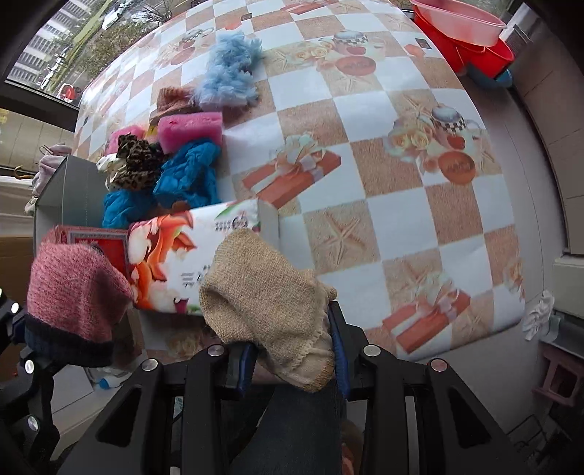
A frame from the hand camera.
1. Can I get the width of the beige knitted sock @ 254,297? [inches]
1.4 inches
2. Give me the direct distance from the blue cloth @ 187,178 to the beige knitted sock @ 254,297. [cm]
16.2 centimetres
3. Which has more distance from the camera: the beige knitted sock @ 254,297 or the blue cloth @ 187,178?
the blue cloth
